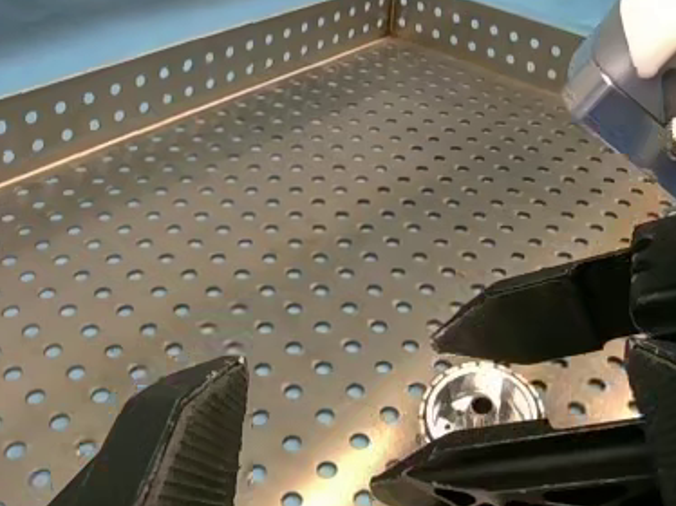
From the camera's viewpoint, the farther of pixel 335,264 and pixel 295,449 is pixel 335,264.
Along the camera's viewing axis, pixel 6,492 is 211 mm out.
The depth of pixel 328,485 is 213 mm.
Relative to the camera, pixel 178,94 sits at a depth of 405 mm.
